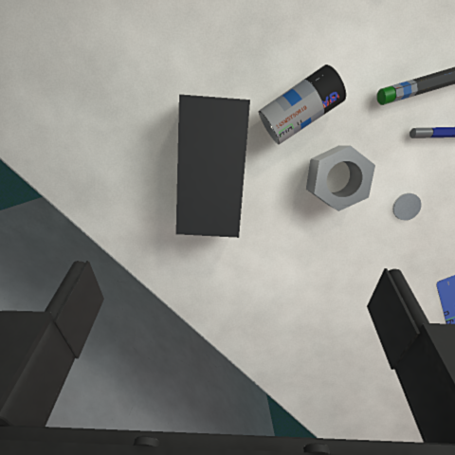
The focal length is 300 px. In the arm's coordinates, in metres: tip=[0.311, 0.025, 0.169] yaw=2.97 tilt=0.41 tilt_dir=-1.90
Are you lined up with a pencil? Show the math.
Pencil: at (436, 81)
Spot straight below the gripper: (226, 222)
Error right in the picture ≈ 0.138 m
Error up in the picture ≈ 0.091 m
Picture right, in the arm's axes = (cos(yaw), sin(yaw)) = (cos(2.97), sin(2.97)) = (-0.985, 0.171)
Picture up, in the arm's axes = (-sin(yaw), cos(yaw)) = (-0.171, -0.985)
Move = error right × picture right + error up × picture up = 0.138 × (-0.985, 0.171) + 0.091 × (-0.171, -0.985) = (-0.151, -0.066) m
Target = tip + move = (0.311, 0.025) + (-0.151, -0.066) = (0.160, -0.041) m
Distance to move = √((-0.151)² + (-0.066)²) = 0.165 m
Lined up (within 0.02 m)? 0.165 ≥ 0.02, so no
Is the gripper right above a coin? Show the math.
Coin: at (407, 207)
Spot straight below the gripper: (226, 222)
Error right in the picture ≈ 0.139 m
Error up in the picture ≈ 0.004 m
Picture right, in the arm's axes = (cos(yaw), sin(yaw)) = (cos(2.97), sin(2.97)) = (-0.985, 0.171)
Picture up, in the arm's axes = (-sin(yaw), cos(yaw)) = (-0.171, -0.985)
Move = error right × picture right + error up × picture up = 0.139 × (-0.985, 0.171) + 0.004 × (-0.171, -0.985) = (-0.138, 0.020) m
Target = tip + move = (0.311, 0.025) + (-0.138, 0.020) = (0.173, 0.045) m
Distance to move = √((-0.138)² + 0.020²) = 0.139 m
Lined up (within 0.02 m)? 0.139 ≥ 0.02, so no
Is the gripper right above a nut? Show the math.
Nut: at (354, 182)
Spot straight below the gripper: (226, 222)
Error right in the picture ≈ 0.092 m
Error up in the picture ≈ 0.024 m
Picture right, in the arm's axes = (cos(yaw), sin(yaw)) = (cos(2.97), sin(2.97)) = (-0.985, 0.171)
Picture up, in the arm's axes = (-sin(yaw), cos(yaw)) = (-0.171, -0.985)
Move = error right × picture right + error up × picture up = 0.092 × (-0.985, 0.171) + 0.024 × (-0.171, -0.985) = (-0.095, -0.008) m
Target = tip + move = (0.311, 0.025) + (-0.095, -0.008) = (0.216, 0.017) m
Distance to move = √((-0.095)² + (-0.008)²) = 0.095 m
Lined up (within 0.02 m)? 0.095 ≥ 0.02, so no
